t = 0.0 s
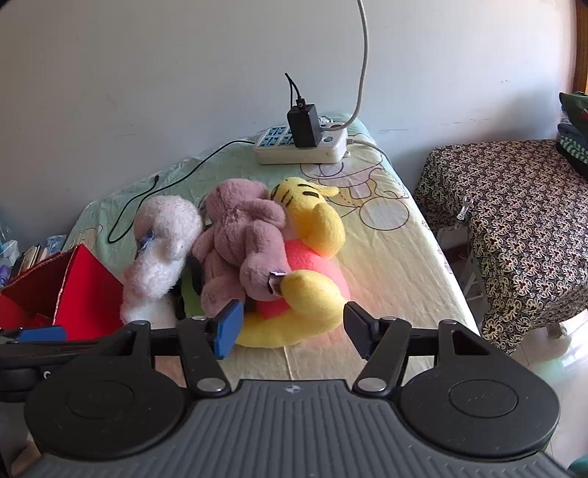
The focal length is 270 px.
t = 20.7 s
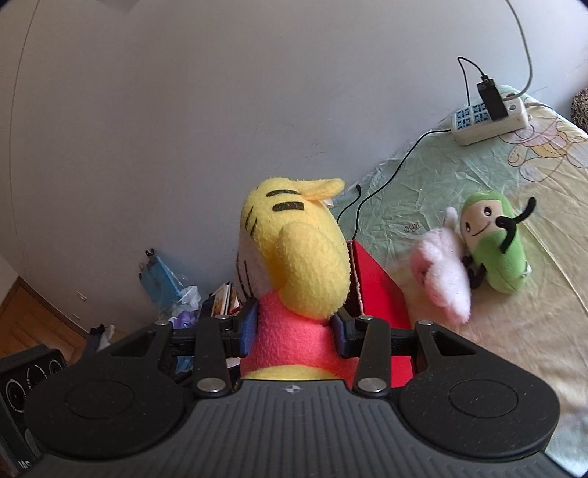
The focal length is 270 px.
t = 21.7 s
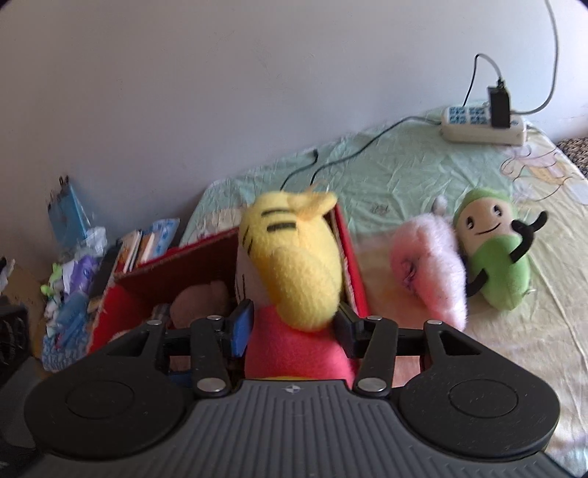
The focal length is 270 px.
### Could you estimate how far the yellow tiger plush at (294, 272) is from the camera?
11.0 centimeters.

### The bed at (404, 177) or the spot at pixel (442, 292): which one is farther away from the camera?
The bed at (404, 177).

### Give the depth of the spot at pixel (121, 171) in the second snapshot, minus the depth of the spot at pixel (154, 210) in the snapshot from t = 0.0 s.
50.0 centimeters.

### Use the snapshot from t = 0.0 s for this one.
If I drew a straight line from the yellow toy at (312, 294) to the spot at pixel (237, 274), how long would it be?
7.4 centimeters.

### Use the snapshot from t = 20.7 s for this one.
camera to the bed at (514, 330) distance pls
21.1 centimeters.

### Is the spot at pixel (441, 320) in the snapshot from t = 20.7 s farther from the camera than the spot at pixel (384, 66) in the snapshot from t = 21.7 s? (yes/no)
No.

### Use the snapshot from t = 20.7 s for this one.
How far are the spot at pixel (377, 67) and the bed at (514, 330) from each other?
54.2 centimeters.

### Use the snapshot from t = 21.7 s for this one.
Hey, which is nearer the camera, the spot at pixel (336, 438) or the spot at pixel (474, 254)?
The spot at pixel (336, 438).

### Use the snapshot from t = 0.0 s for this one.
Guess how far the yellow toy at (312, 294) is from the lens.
19.7 centimeters.

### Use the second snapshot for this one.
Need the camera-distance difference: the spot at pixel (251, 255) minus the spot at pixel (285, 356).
3.1 centimeters.

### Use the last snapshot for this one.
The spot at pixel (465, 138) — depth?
39.4 centimeters.

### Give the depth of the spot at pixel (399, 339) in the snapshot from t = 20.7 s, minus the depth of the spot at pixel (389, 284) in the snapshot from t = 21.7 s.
-21.0 centimeters.

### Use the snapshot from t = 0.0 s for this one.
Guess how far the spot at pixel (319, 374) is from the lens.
24.3 centimeters.

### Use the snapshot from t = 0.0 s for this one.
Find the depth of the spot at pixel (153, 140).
55.8 centimeters.

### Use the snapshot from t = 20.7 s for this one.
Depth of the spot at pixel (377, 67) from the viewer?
48.7 centimeters.

